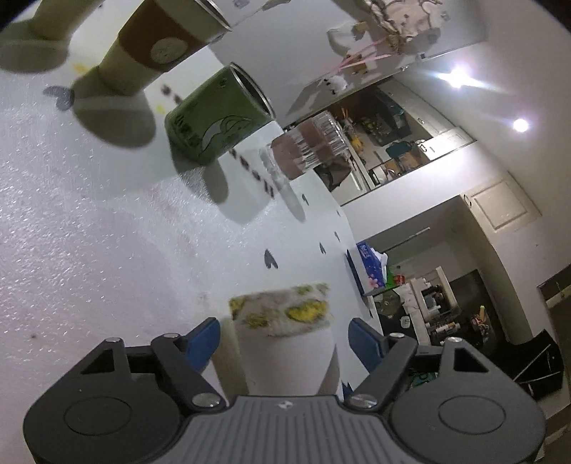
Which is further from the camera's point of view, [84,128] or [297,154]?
[297,154]

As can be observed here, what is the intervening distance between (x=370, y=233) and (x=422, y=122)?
1404 mm

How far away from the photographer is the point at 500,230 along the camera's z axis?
4.286ft

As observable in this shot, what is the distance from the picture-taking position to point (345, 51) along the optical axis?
88.9 cm

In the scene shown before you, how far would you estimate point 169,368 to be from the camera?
0.244 ft

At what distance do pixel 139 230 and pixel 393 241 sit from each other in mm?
2030

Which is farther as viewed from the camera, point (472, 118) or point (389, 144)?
point (389, 144)

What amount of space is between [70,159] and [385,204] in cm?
208.2

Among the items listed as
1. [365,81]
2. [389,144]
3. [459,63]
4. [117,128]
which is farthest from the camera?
[389,144]

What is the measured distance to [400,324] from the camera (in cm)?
159.0

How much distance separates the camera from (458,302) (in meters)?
1.730

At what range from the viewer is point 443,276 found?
5.098ft

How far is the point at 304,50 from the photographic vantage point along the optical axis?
890 mm

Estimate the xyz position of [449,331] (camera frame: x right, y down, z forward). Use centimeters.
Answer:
(103.3, 44.5, 140.8)

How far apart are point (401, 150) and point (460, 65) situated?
4.790 feet

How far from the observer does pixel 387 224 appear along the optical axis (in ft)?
6.097

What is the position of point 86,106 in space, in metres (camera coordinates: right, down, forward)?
(-0.143, -0.111, 0.127)

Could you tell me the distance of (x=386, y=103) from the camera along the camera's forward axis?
2537 mm

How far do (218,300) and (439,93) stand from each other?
270.9 centimetres

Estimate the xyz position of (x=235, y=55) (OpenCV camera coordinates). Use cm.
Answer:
(-21.4, -88.1, 87.9)

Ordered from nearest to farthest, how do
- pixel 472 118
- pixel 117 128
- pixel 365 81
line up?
pixel 117 128
pixel 365 81
pixel 472 118

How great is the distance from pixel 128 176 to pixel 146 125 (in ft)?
0.226

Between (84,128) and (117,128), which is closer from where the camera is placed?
(84,128)
